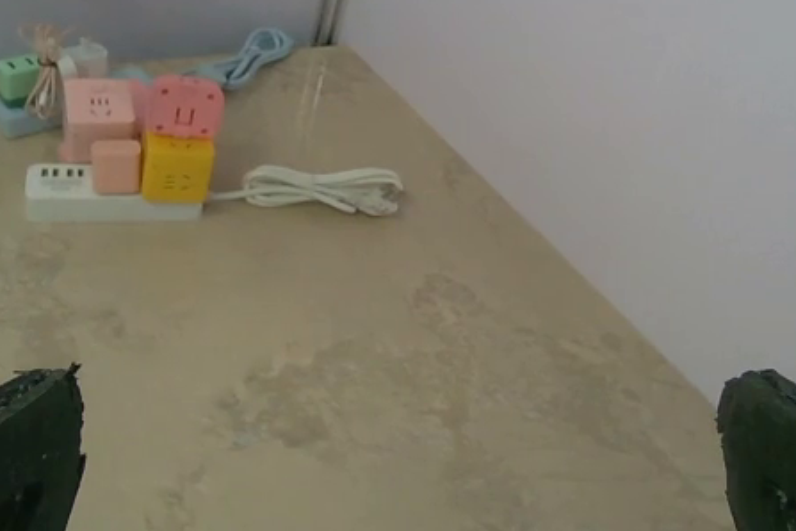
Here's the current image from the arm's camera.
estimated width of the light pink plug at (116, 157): 4cm
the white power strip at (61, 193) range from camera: 64cm
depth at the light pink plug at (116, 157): 63cm
